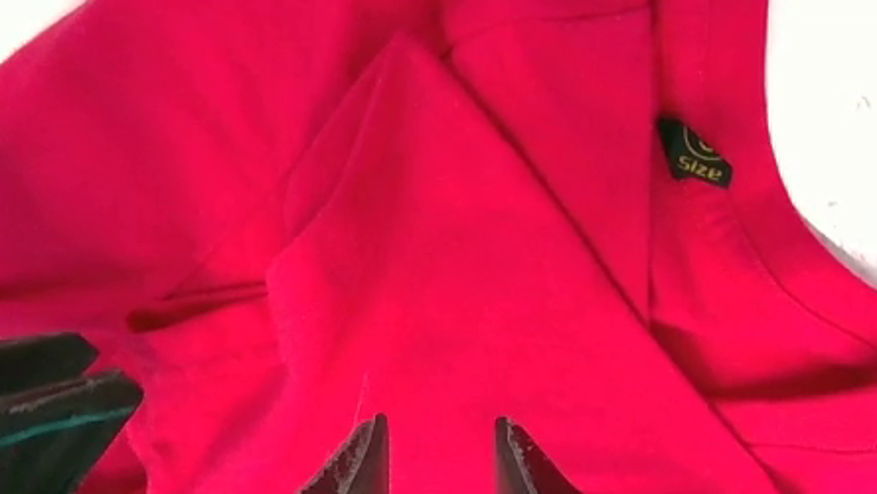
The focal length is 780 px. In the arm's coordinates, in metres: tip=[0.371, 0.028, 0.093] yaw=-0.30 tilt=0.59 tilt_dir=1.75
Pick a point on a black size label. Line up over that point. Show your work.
Black size label: at (692, 159)
Going straight down, the gripper lands at: (515, 325)
Gap right in the picture ≈ 0.042 m
Gap up in the picture ≈ 0.047 m
Picture right, in the arm's axes = (cos(yaw), sin(yaw)) = (cos(-0.30), sin(-0.30)) = (0.955, -0.296)
Picture up, in the arm's axes = (-sin(yaw), cos(yaw)) = (0.296, 0.955)
Move = gap right · picture right + gap up · picture up = 0.042 · (0.955, -0.296) + 0.047 · (0.296, 0.955) = (0.054, 0.032) m
Goal = tip + move = (0.371, 0.028) + (0.054, 0.032) = (0.425, 0.060) m
Distance to move = √(0.054² + 0.032²) = 0.063 m
Lined up already (within 0.02 m)? 0.063 ≥ 0.02, so no
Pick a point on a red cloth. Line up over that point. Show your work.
Red cloth: at (330, 168)
Going straight down, the gripper lands at: (515, 325)
Gap right in the picture ≈ -0.052 m
Gap up in the picture ≈ 0.040 m
Picture right, in the arm's axes = (cos(yaw), sin(yaw)) = (cos(-0.30), sin(-0.30)) = (0.955, -0.296)
Picture up, in the arm's axes = (-sin(yaw), cos(yaw)) = (0.296, 0.955)
Move = gap right · picture right + gap up · picture up = -0.052 · (0.955, -0.296) + 0.040 · (0.296, 0.955) = (-0.038, 0.054) m
Goal = tip + move = (0.371, 0.028) + (-0.038, 0.054) = (0.333, 0.082) m
Distance to move = √((-0.038)² + 0.054²) = 0.066 m
Lined up already (within 0.02 m)? 0.066 ≥ 0.02, so no
